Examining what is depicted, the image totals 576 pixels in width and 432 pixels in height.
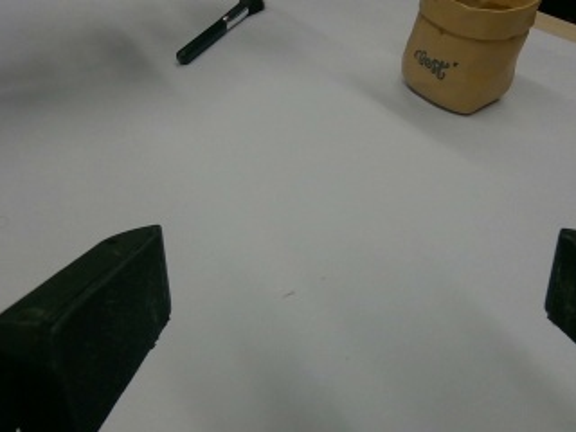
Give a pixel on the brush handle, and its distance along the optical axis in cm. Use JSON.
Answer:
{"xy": [216, 31], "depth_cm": 38.7}

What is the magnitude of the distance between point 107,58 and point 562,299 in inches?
15.91

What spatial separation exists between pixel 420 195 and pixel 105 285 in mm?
197

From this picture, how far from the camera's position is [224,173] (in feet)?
0.84

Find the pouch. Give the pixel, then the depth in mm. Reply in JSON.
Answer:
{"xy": [465, 54], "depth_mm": 253}

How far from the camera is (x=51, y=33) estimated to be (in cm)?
41.5

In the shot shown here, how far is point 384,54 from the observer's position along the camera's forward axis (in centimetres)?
35.8

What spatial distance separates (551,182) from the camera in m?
0.23

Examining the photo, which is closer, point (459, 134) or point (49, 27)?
point (459, 134)

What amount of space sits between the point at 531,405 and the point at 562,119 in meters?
0.22

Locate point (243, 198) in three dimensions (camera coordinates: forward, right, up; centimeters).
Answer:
(23.8, -2.6, 1.0)

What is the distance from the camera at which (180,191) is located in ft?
0.81

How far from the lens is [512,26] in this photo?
9.25 inches

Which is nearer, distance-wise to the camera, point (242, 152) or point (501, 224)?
point (501, 224)

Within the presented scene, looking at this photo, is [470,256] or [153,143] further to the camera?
[153,143]

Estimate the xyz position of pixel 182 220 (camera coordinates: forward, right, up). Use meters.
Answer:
(0.229, -0.059, -0.003)

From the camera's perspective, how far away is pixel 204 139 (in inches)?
11.06

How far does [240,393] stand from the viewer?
0.16m

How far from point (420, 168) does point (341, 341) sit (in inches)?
5.14
